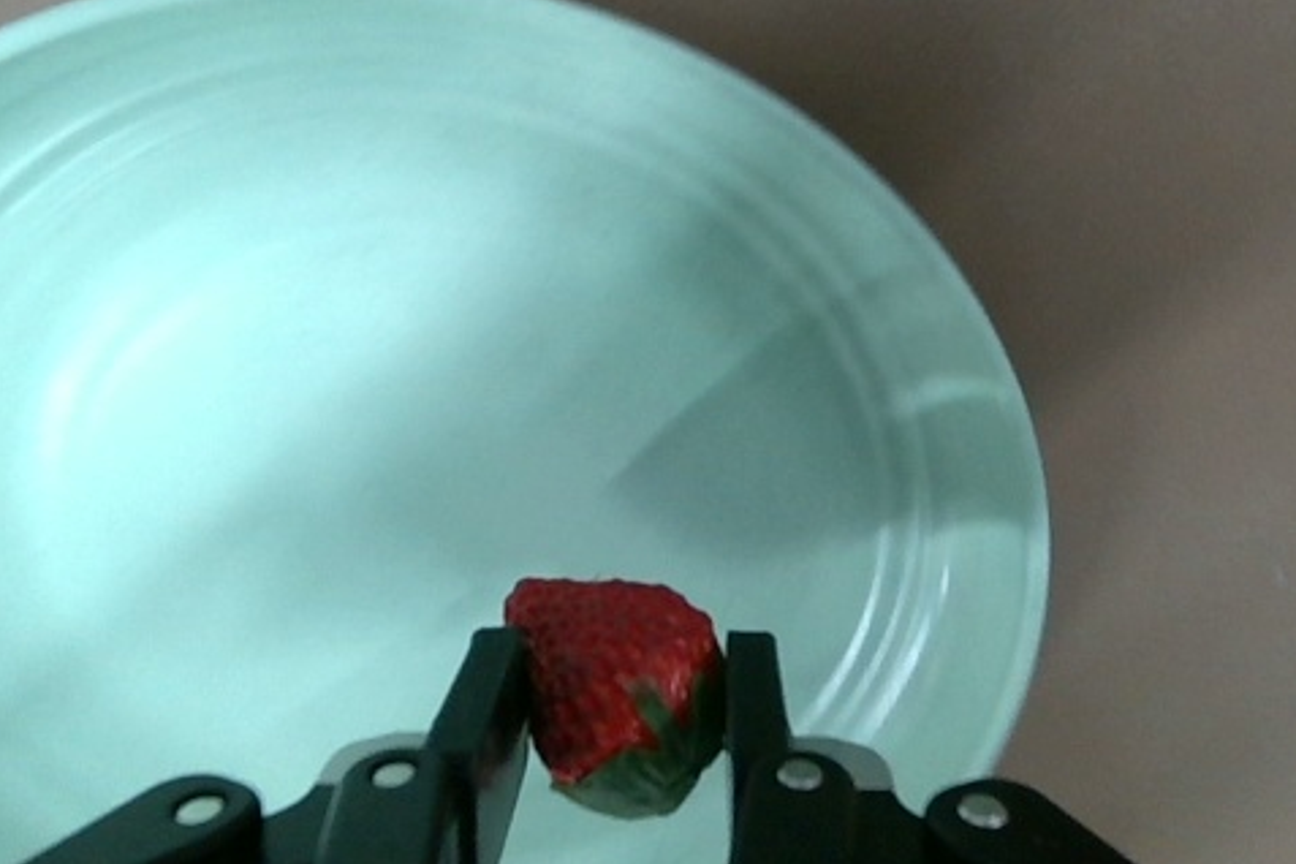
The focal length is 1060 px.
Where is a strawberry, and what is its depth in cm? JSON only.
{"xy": [604, 661], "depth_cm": 14.1}
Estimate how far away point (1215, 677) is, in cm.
20.3
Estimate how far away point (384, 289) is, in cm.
16.0
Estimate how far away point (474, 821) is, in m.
0.126
